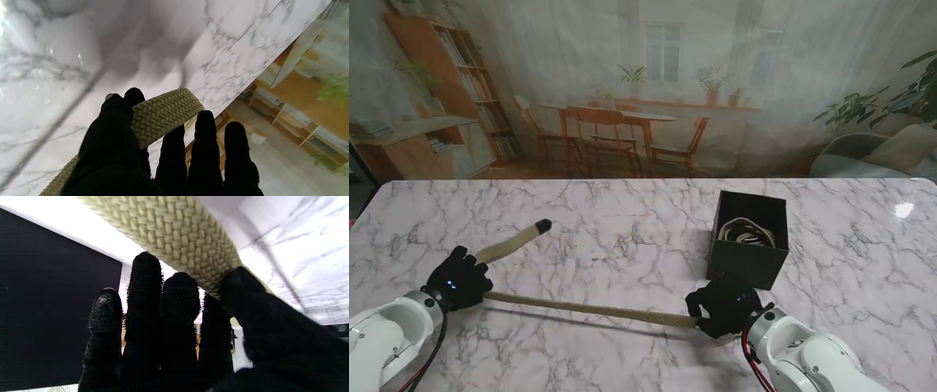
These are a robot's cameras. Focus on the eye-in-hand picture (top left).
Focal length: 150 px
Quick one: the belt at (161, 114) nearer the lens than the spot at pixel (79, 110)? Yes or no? yes
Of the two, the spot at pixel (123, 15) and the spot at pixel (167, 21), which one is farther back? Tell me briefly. Probably the spot at pixel (167, 21).
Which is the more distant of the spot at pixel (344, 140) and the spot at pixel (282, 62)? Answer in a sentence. The spot at pixel (282, 62) is further.
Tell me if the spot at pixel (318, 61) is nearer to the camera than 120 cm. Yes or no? yes
